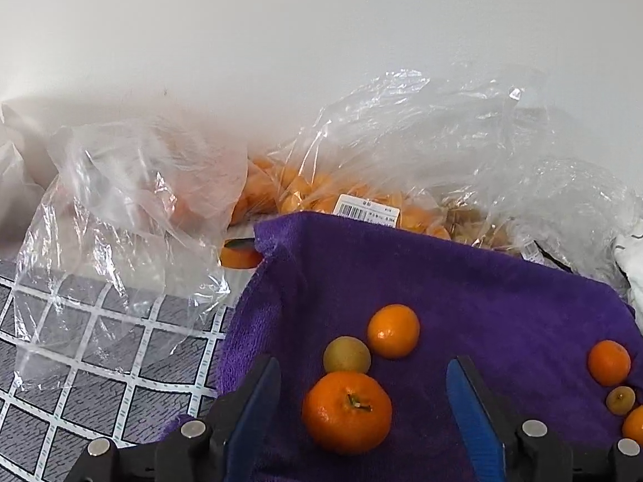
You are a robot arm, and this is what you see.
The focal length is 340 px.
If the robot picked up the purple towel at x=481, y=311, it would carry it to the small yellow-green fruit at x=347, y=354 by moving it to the left in the frame.
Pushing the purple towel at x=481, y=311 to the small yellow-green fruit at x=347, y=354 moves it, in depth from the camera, closer
